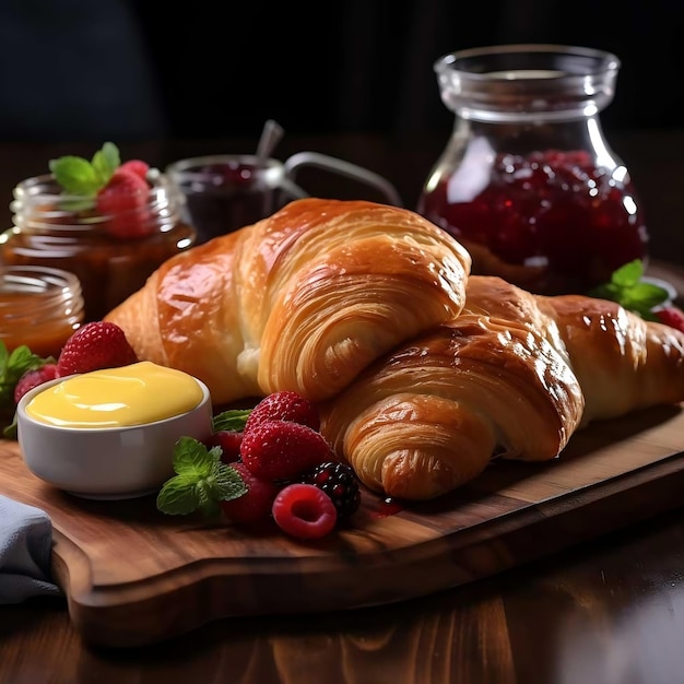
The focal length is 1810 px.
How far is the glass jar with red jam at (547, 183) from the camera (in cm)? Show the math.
Edges: (537, 44), (537, 293)
Real size ≈ 9.9 cm
Apparent size = 293 - 44 = 249 px
Distance = focal length · real size / apparent size = 1810 · 9.9 / 249 = 72.0 cm
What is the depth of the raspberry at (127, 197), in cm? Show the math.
Edges: (124, 164), (123, 238)
Real size ≈ 2.9 cm
Apparent size = √((124 - 123)² + (238 - 164)²) = 74 px
Distance = focal length · real size / apparent size = 1810 · 2.9 / 74 = 70.9 cm
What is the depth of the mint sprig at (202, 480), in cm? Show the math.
Edges: (160, 490), (247, 490)
Real size ≈ 2.6 cm
Apparent size = 247 - 160 = 87 px
Distance = focal length · real size / apparent size = 1810 · 2.6 / 87 = 54.1 cm
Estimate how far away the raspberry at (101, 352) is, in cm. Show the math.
Edges: (56, 369), (136, 354)
Real size ≈ 2.7 cm
Apparent size = √((136 - 56)² + (369 - 354)²) = 81 px
Distance = focal length · real size / apparent size = 1810 · 2.7 / 81 = 60.3 cm
